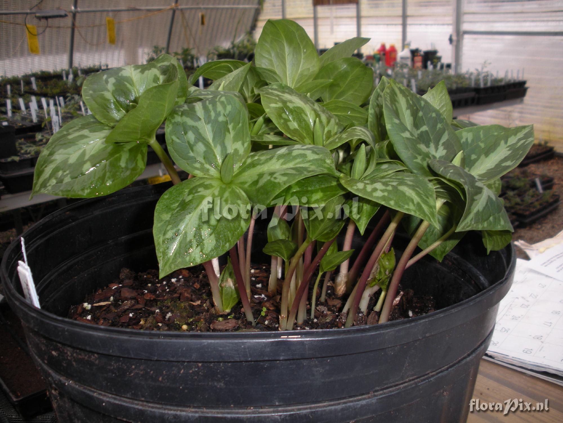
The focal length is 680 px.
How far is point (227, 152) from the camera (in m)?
0.48
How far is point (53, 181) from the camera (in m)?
0.47
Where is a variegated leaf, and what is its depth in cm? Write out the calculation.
Pixel: (86, 161)
Edge pixels: (35, 168), (145, 154)
Size in the image = √((145 − 35)² + (168 − 154)²) = 111 px
Actual size ≈ 8.0 cm
Depth = focal length × actual size ÷ size in the image = 680 × 8.0 ÷ 111 = 49.0 cm
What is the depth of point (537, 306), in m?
0.78
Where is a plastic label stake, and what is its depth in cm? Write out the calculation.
Pixel: (27, 279)
Edge pixels: (20, 238), (33, 305)
Size in the image = √((33 − 20)² + (305 − 238)²) = 68 px
Actual size ≈ 4.7 cm
Depth = focal length × actual size ÷ size in the image = 680 × 4.7 ÷ 68 = 47.0 cm
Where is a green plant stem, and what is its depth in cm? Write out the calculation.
Pixel: (370, 266)
Edge pixels: (344, 326), (399, 211)
Size in the image = √((399 − 344)² + (326 − 211)²) = 127 px
Actual size ≈ 10.1 cm
Depth = focal length × actual size ÷ size in the image = 680 × 10.1 ÷ 127 = 54.1 cm
